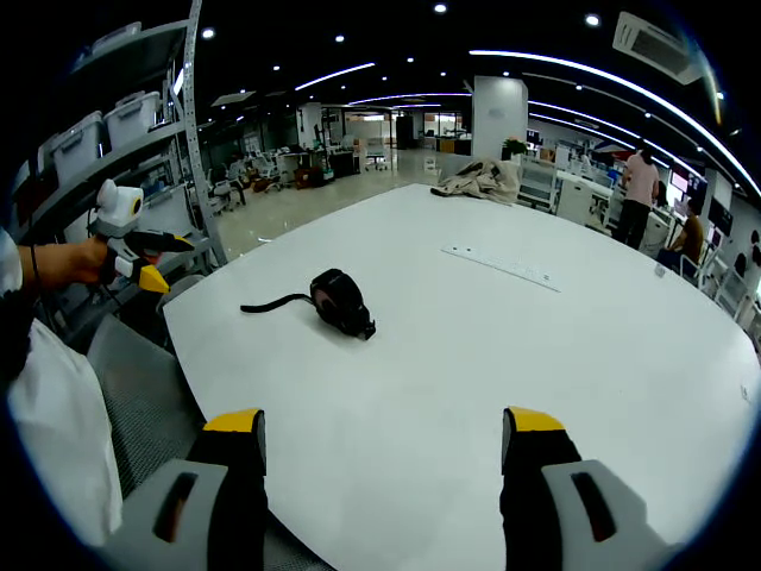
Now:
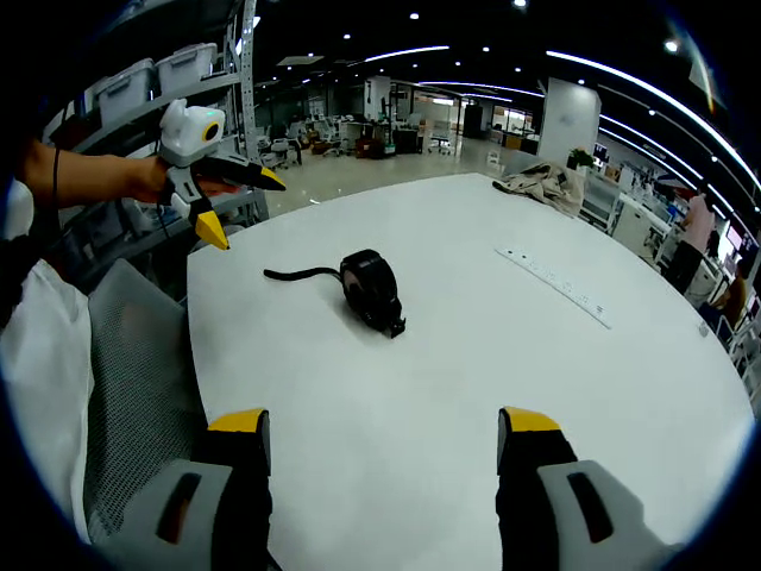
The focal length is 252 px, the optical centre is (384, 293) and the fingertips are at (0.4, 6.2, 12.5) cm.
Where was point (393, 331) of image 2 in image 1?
[367, 333]
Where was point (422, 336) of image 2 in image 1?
[393, 336]
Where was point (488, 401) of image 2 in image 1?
[466, 386]
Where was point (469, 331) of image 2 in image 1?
[432, 323]
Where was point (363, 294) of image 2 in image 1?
[335, 307]
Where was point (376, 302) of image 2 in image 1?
[347, 312]
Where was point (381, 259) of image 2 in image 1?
[344, 275]
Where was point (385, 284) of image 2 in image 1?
[352, 296]
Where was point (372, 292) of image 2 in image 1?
[343, 303]
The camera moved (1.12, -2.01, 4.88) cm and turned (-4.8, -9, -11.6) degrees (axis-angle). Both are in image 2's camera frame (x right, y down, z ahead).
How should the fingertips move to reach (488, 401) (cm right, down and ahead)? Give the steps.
Same point in image 1: (466, 386)
Lens distortion: too large to triangulate
Estimated depth ~ 25.0 cm
Right of the camera ~ 11.7 cm
Down from the camera ~ 12.2 cm
From the fingertips = (right, down, depth) - fingertips = (11.7, 12.2, 25.0) - (0.4, 6.2, 12.5) = (11.3, 6.0, 12.5) cm
Between the fingers? no
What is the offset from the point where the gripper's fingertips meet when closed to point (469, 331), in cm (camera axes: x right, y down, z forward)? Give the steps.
Same point in image 1: (432, 323)
Lens distortion: too large to triangulate
Estimated depth ~ 32.9 cm
Right of the camera ~ 11.6 cm
Down from the camera ~ 5.1 cm
From the fingertips = (right, down, depth) - fingertips = (11.6, 5.1, 32.9) - (0.4, 6.2, 12.5) = (11.2, -1.1, 20.4) cm
Between the fingers? no
